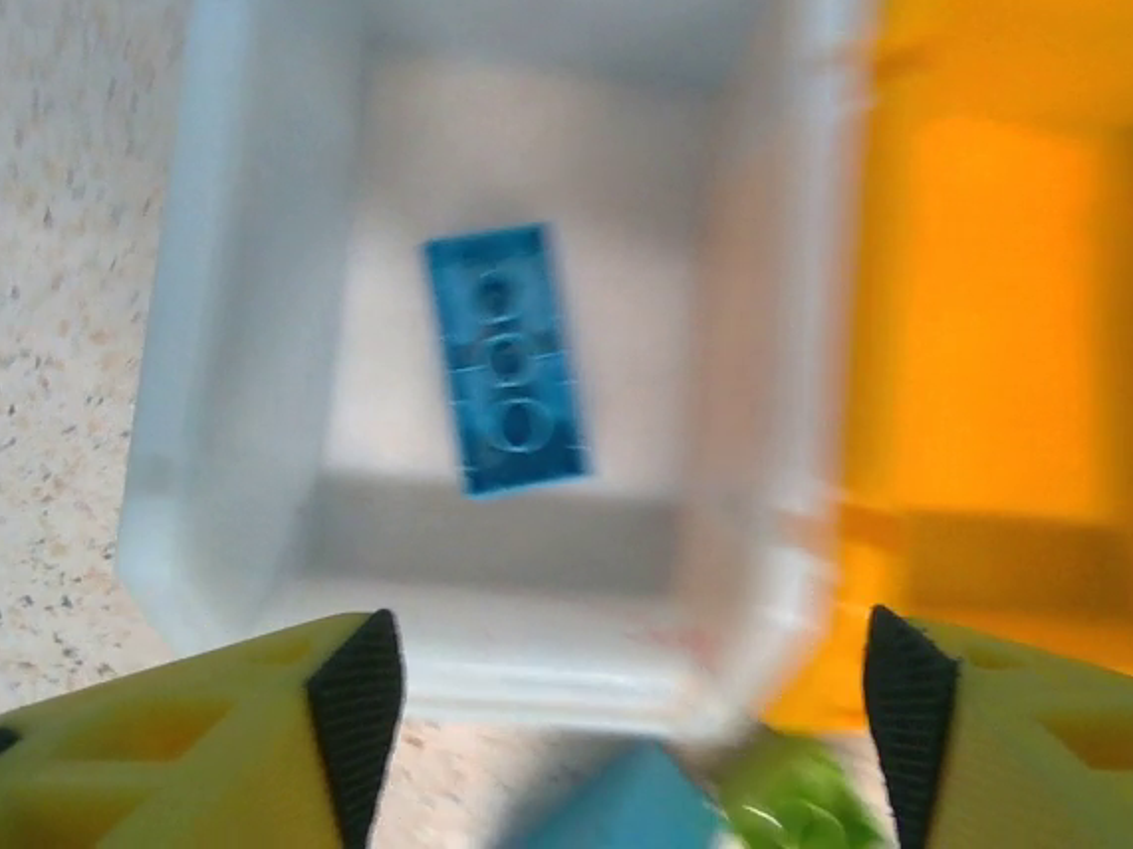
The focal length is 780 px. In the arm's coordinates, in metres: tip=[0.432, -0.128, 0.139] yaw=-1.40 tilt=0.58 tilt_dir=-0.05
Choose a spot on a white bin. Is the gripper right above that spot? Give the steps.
White bin: at (189, 294)
Where the gripper would land: (572, 538)
Error right in the image ≈ -0.071 m
Error up in the image ≈ 0.051 m
Image right, in the arm's axes = (cos(yaw), sin(yaw)) = (cos(-1.40), sin(-1.40)) = (0.170, -0.985)
Image up, in the arm's axes = (-sin(yaw), cos(yaw)) = (0.985, 0.170)
Move = error right * image right + error up * image up = -0.071 * (0.170, -0.985) + 0.051 * (0.985, 0.170) = (0.038, 0.079) m
Target = tip + move = (0.432, -0.128) + (0.038, 0.079) = (0.470, -0.049) m
Length of the move = sqrt(0.038^2 + 0.079^2) = 0.088 m
Lined up (within 0.02 m)? 0.088 >= 0.02, so no
